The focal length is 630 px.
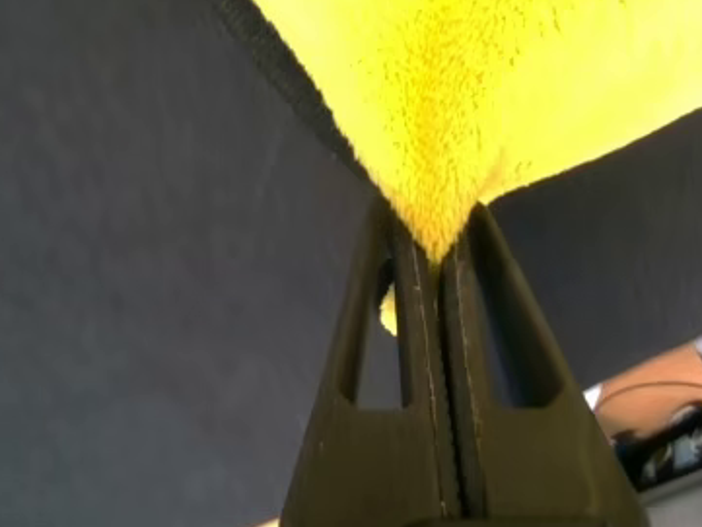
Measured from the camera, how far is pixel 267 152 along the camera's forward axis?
20.9 cm

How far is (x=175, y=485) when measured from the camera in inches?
12.17

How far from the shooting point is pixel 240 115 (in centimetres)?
20.1

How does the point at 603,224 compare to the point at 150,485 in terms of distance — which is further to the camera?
the point at 150,485

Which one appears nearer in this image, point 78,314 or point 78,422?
point 78,314

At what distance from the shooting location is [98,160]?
20.6 centimetres

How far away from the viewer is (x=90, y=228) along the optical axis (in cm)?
22.1

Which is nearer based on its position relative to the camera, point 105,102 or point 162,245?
point 105,102

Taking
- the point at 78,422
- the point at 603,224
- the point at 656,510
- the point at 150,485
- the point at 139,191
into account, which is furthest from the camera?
the point at 656,510

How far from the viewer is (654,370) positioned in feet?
0.986

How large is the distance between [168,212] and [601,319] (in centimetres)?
18.5

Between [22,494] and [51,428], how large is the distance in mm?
50

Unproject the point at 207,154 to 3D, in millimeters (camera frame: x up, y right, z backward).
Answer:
(36, -47, -208)

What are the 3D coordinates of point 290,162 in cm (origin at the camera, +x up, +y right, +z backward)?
(3.4, -2.0, -21.3)

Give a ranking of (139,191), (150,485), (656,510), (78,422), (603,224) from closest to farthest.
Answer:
(139,191) → (603,224) → (78,422) → (150,485) → (656,510)

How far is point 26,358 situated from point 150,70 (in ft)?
0.439

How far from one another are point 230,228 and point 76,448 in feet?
0.452

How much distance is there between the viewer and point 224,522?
1.089 ft

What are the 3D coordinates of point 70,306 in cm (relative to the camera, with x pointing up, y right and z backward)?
(-1.6, -10.5, -24.0)

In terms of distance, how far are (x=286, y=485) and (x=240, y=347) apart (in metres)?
0.096

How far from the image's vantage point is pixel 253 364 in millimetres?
267

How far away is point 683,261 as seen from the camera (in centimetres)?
25.6

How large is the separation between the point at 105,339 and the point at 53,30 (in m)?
0.121
